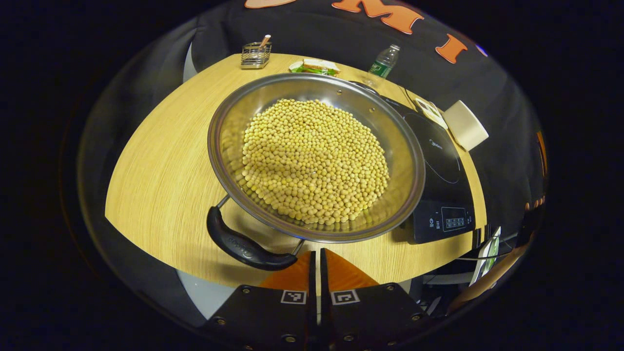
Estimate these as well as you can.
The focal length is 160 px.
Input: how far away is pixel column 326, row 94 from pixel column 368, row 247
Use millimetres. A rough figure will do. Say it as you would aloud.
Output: Two hundred sixty-eight millimetres.
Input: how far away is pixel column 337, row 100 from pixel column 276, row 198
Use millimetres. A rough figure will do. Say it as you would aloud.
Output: Two hundred two millimetres.
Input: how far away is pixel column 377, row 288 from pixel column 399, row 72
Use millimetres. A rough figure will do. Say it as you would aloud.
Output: Eight hundred twelve millimetres.
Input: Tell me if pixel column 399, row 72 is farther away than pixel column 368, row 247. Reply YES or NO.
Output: YES.
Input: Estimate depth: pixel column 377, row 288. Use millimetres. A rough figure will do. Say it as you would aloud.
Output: Fifty-nine millimetres.
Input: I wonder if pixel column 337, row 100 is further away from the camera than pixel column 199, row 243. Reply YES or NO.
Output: YES.
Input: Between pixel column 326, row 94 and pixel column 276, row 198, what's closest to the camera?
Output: Pixel column 276, row 198.
